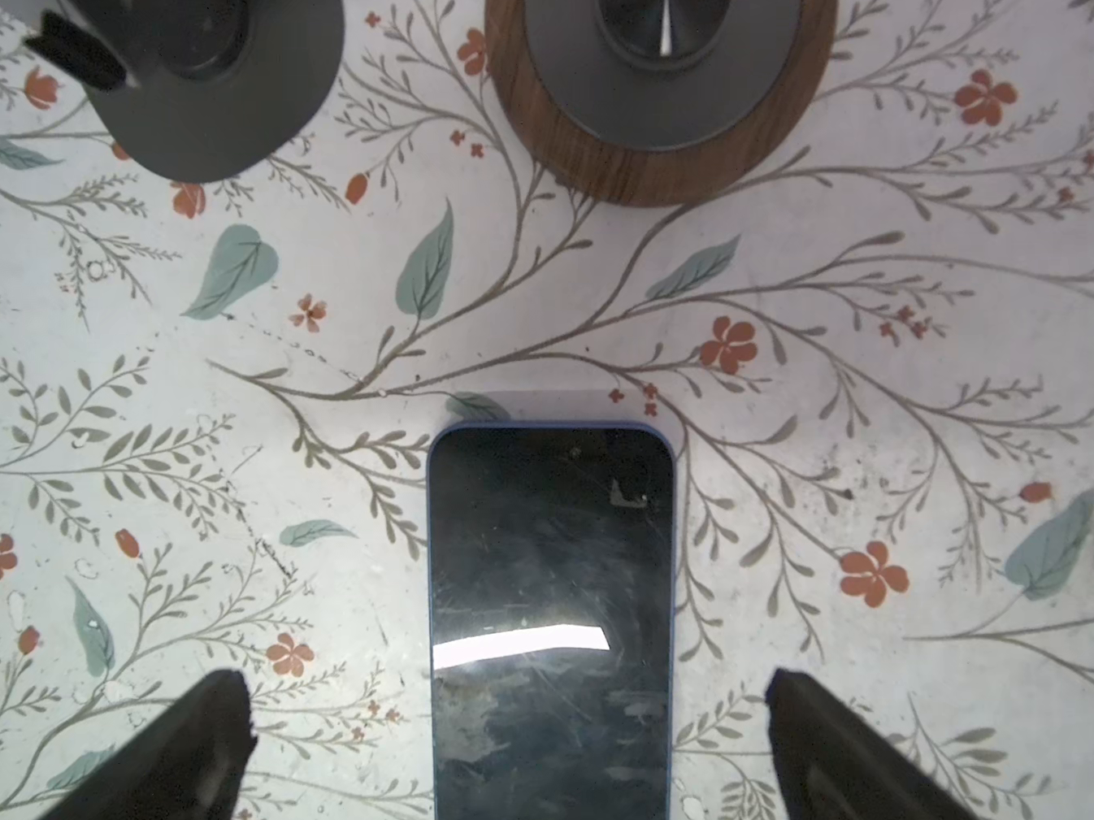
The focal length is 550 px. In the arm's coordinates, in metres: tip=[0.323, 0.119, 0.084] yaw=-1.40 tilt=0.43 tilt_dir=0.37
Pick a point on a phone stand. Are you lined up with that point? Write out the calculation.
Phone stand: at (662, 62)
Going straight down, the gripper lands at: (532, 573)
Offset right in the picture ~ 0.033 m
Offset up in the picture ~ 0.131 m
Picture right, in the arm's axes = (cos(yaw), sin(yaw)) = (cos(-1.40), sin(-1.40)) = (0.170, -0.985)
Picture up, in the arm's axes = (-sin(yaw), cos(yaw)) = (0.985, 0.170)
Move = offset right * picture right + offset up * picture up = 0.033 * (0.170, -0.985) + 0.131 * (0.985, 0.170) = (0.135, -0.010) m
Target = tip + move = (0.323, 0.119) + (0.135, -0.010) = (0.458, 0.109) m
Length of the move = sqrt(0.135**2 + (-0.010)**2) = 0.135 m
Lined up (within 0.02 m)? 0.135 >= 0.02, so no
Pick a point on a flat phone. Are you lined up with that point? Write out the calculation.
Flat phone: at (552, 637)
Going straight down, the gripper lands at: (532, 573)
Offset right in the picture ~ 0.005 m
Offset up in the picture ~ -0.018 m
Picture right, in the arm's axes = (cos(yaw), sin(yaw)) = (cos(-1.40), sin(-1.40)) = (0.170, -0.985)
Picture up, in the arm's axes = (-sin(yaw), cos(yaw)) = (0.985, 0.170)
Move = offset right * picture right + offset up * picture up = 0.005 * (0.170, -0.985) + (-0.018) * (0.985, 0.170) = (-0.017, -0.008) m
Target = tip + move = (0.323, 0.119) + (-0.017, -0.008) = (0.306, 0.111) m
Length of the move = sqrt((-0.017)**2 + (-0.008)**2) = 0.019 m
Lined up (within 0.02 m)? 0.019 < 0.02, so yes
